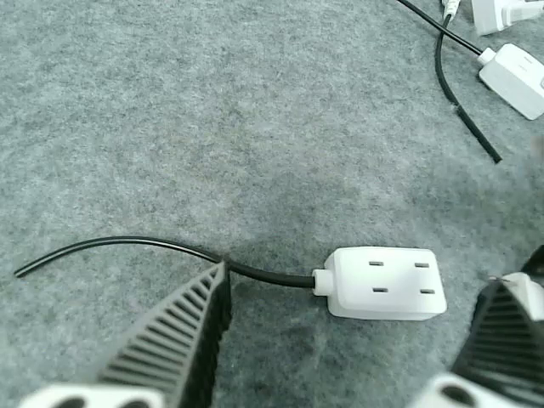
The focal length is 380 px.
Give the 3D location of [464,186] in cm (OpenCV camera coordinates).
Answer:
(11.3, -1.1, 22.3)

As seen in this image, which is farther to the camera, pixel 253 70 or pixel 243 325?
pixel 253 70

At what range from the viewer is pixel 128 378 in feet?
0.248

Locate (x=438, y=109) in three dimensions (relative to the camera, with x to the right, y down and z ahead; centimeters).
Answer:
(10.9, -6.2, 25.0)

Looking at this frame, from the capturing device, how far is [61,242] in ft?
0.552

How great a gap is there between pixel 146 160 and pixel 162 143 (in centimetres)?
1.3

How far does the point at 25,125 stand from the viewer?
0.191 metres

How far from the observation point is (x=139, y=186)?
187 millimetres

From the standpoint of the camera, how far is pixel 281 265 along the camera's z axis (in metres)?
0.182

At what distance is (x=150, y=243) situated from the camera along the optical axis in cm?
17.5

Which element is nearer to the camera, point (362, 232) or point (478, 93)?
point (362, 232)

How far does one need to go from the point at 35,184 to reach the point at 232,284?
4.03 inches

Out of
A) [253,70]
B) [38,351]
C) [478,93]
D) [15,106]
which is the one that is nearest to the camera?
[38,351]

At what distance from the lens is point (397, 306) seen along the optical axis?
16.4 centimetres

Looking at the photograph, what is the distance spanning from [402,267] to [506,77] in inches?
6.63

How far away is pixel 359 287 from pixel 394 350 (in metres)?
0.036

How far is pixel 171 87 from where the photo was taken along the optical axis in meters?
0.218
